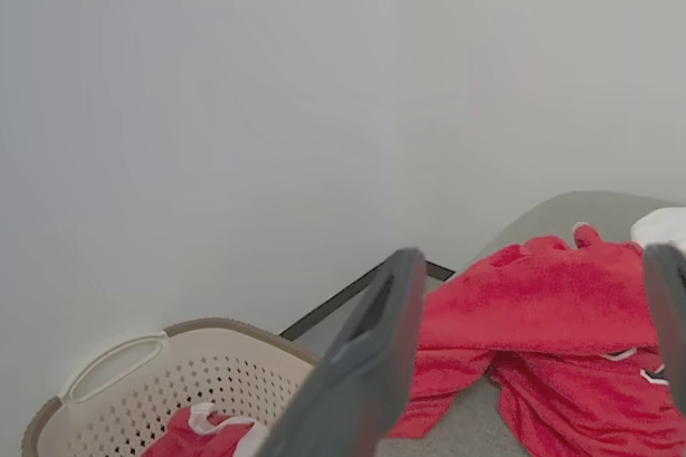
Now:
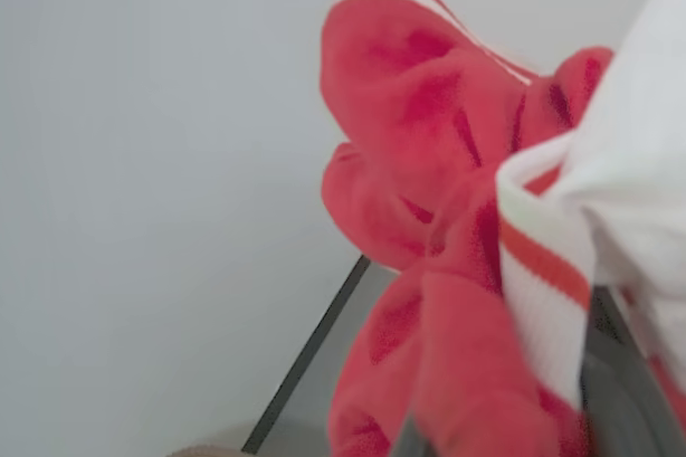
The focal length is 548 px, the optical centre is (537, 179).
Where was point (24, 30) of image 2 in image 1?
out of view
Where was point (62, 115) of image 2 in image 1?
[235, 53]
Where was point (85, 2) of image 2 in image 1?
out of view
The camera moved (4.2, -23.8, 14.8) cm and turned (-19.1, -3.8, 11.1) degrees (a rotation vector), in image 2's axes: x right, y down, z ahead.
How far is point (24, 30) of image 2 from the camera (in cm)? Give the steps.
In image 1: out of view, so can't triangulate
Estimated depth: about 41.7 cm
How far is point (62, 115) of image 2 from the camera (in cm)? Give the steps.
In image 1: (235, 53)
Lens distortion: too large to triangulate
Estimated depth: about 45.3 cm
